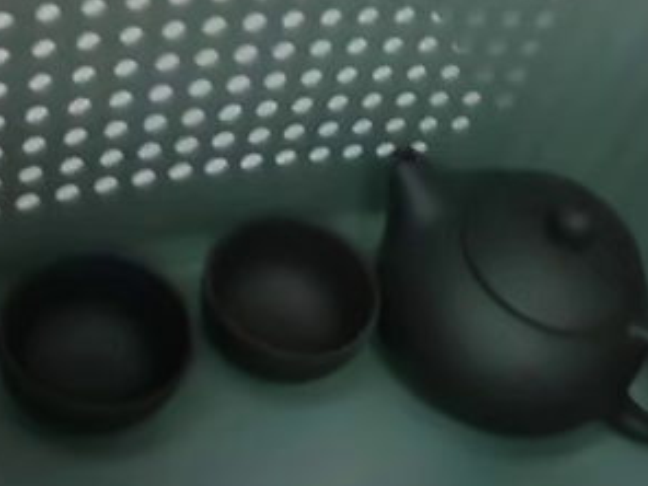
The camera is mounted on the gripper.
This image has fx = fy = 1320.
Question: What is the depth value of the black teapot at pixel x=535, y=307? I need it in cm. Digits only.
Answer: 34

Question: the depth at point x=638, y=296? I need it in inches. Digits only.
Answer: 14

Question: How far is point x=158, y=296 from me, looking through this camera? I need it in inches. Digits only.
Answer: 14

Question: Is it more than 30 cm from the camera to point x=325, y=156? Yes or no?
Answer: Yes.

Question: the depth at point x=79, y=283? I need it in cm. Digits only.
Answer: 34

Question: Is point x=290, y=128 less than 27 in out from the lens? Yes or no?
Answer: Yes.

